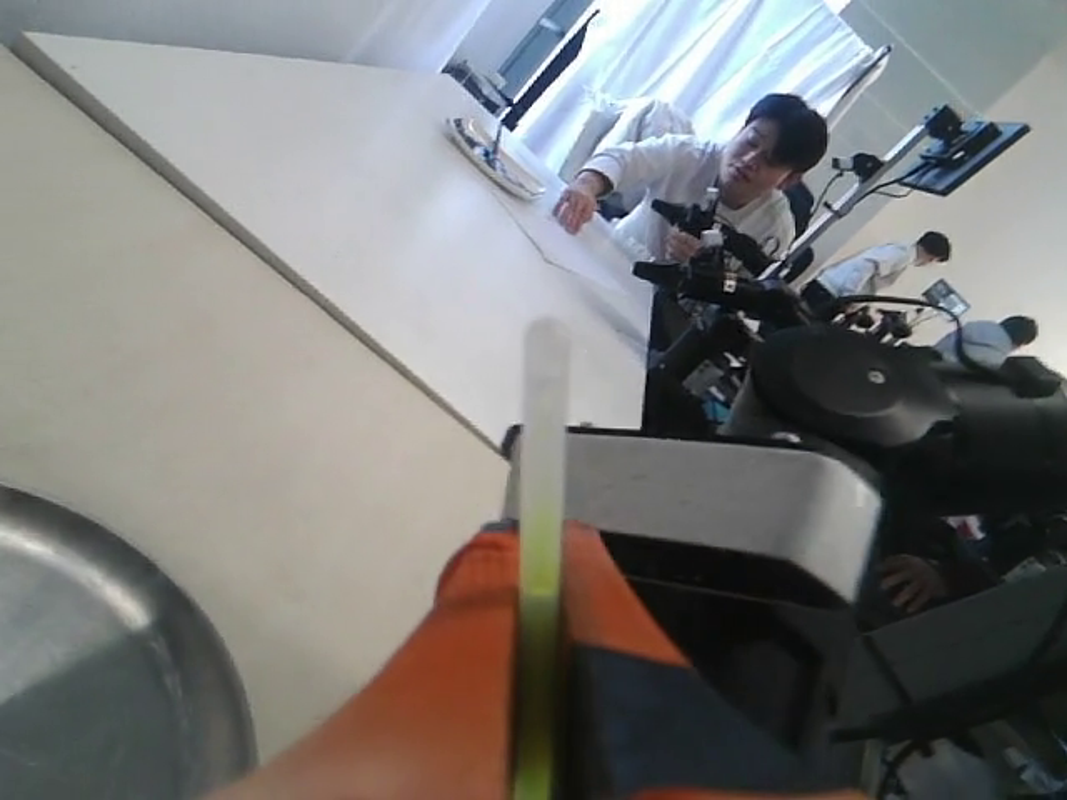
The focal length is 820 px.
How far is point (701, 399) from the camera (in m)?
1.452
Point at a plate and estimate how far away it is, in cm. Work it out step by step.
Location: (469, 134)
Edges: (454, 118), (533, 197)
Size in pixels = sqrt((533 - 454)^2 + (197 - 118)^2) = 112 px
Physical size: about 23.9 cm
Depth = focal length * physical size / size in pixels = 820 * 23.9 / 112 = 175.0 cm
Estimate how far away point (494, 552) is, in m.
0.104
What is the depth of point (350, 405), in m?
0.681
